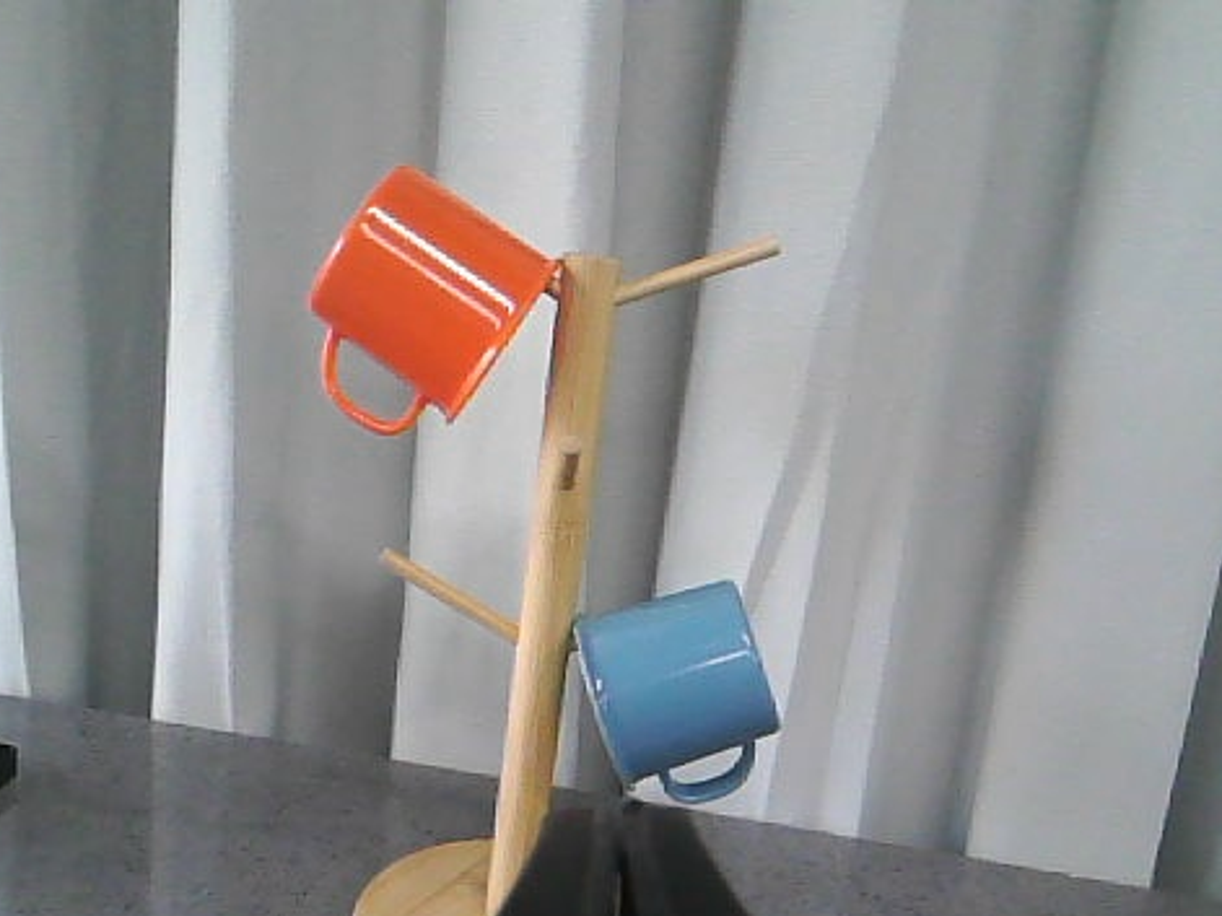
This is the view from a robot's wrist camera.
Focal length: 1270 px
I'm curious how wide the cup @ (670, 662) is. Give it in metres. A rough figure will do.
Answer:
0.07 metres
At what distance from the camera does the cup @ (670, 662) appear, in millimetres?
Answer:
493 millimetres
